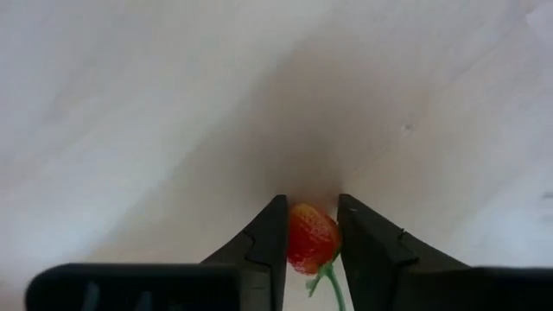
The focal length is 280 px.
Looking through the camera, the red strawberry at <311, 239> is about 0.089 m away.
From the viewpoint of this photo, point <355, 196> is 0.106 m away.
From the camera's viewpoint, the farther of point <350, 231> and point <506, 142> is point <506, 142>.
